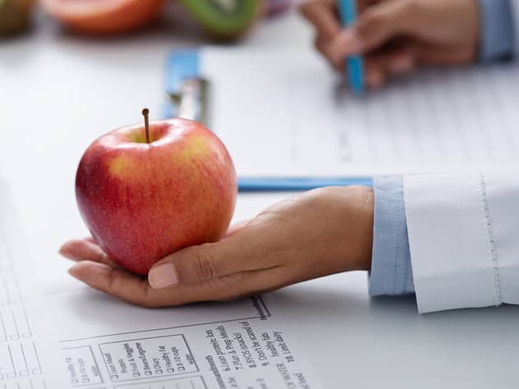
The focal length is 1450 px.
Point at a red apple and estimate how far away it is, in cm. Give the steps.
Location: (155, 191)
Endpoints: (83, 216), (232, 163)
Size in the image = √((232 - 83)² + (216 - 163)²) = 158 px
Physical size ≈ 7.4 cm
Distance = focal length × physical size / size in the image = 1450 × 7.4 / 158 = 67.9 cm
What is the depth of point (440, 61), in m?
0.899
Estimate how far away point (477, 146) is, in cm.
80.1
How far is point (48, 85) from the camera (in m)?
0.922
